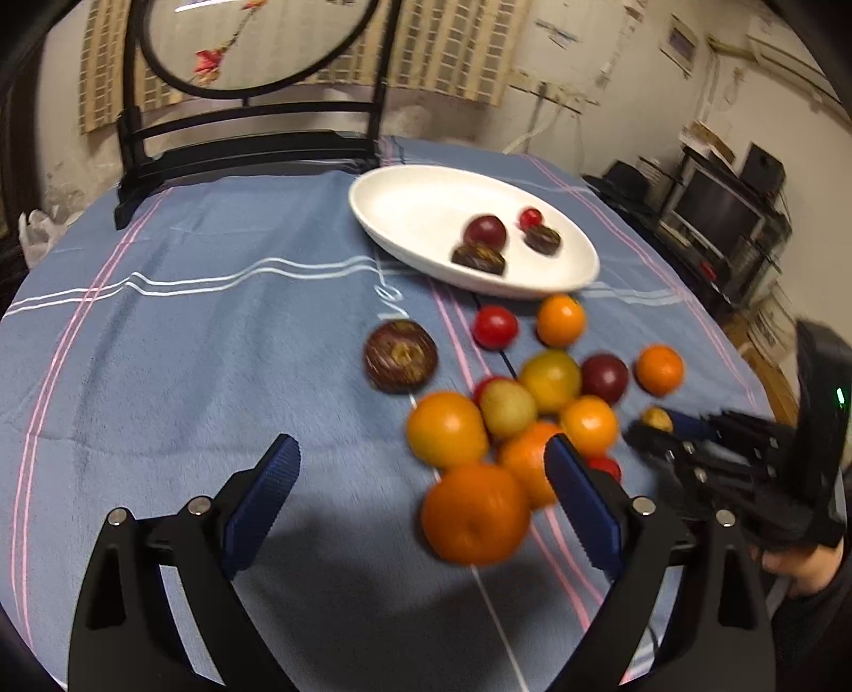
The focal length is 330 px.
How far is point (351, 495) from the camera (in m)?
0.138
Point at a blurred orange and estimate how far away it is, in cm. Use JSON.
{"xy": [474, 511], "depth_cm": 10.7}
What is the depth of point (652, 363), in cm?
21.0
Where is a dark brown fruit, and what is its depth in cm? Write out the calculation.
Location: (401, 357)
Edges: (400, 319), (400, 394)
Size in pixels = 394 - 319 = 75 px
Real size ≈ 4.2 cm
Depth = focal length · real size / size in pixels = 330 · 4.2 / 75 = 18.5 cm
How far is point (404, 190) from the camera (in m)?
0.341
